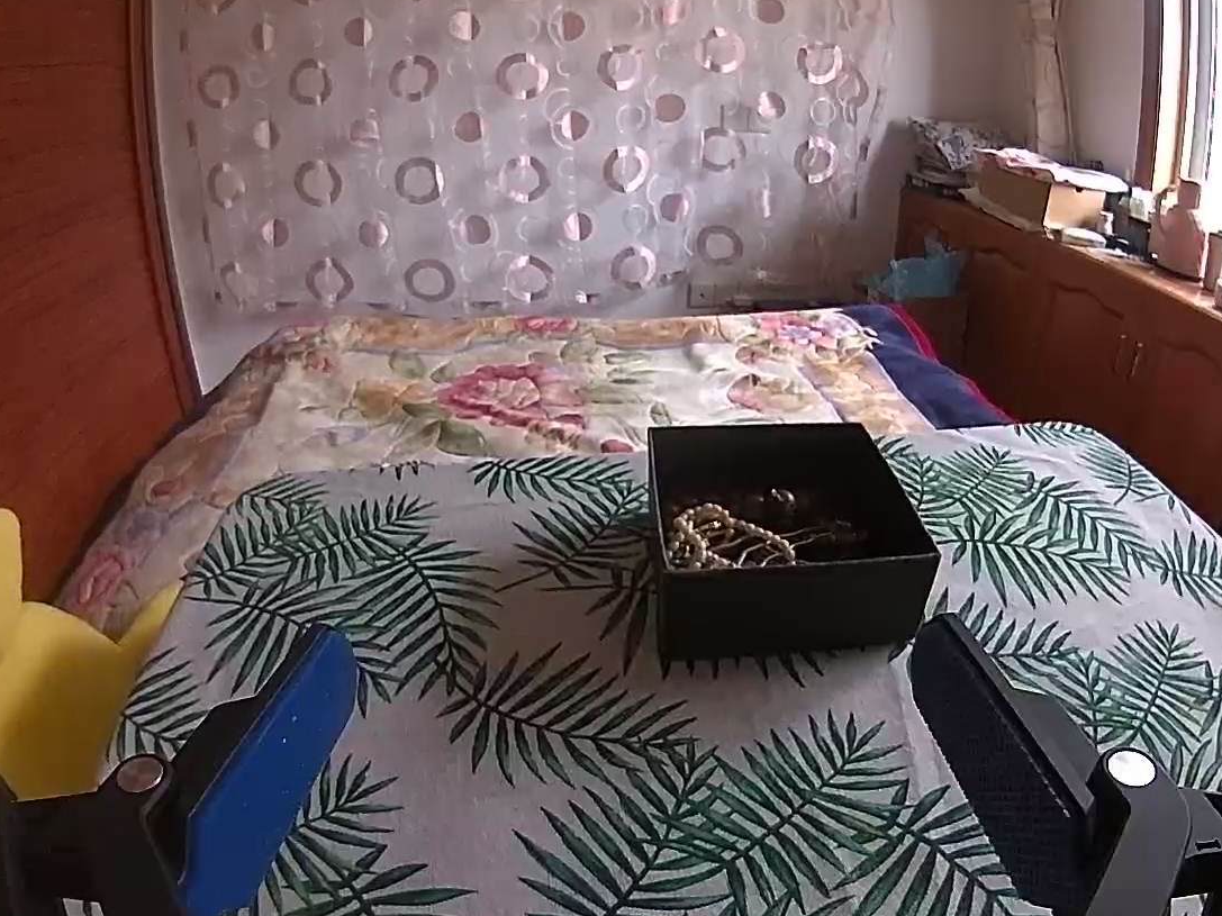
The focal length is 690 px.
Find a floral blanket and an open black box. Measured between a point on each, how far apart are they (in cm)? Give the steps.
Floral blanket: pixel (545, 387), depth ≈ 128.3 cm
Open black box: pixel (795, 600), depth ≈ 29.7 cm
Difference in the image plane ≈ 28.5 cm
Depth difference = 128.3 - 29.7 = 98.6 cm
Distance = sqrt(difference in the image plane^2 + depth difference^2) = sqrt(28.5^2 + 98.6^2) = 102.6 cm
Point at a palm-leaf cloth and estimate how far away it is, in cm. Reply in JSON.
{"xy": [637, 848], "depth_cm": 22.8}
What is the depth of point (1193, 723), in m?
0.242
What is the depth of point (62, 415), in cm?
76.4
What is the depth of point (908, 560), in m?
0.290
